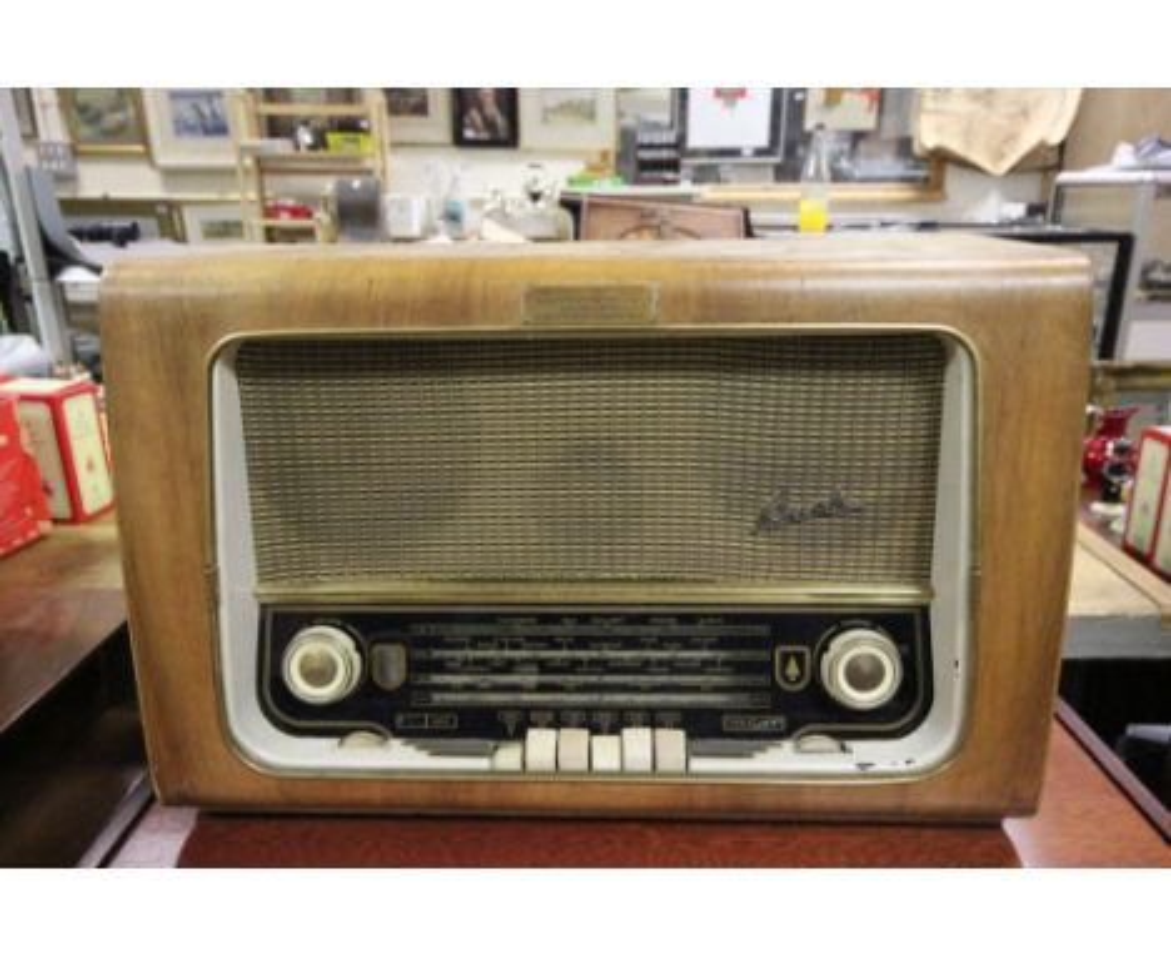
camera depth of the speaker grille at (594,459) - 70.0 cm
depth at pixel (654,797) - 71.1 cm
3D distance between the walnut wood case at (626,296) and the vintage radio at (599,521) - 14.3 cm
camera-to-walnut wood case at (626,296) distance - 65.1 cm
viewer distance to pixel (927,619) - 71.4 cm
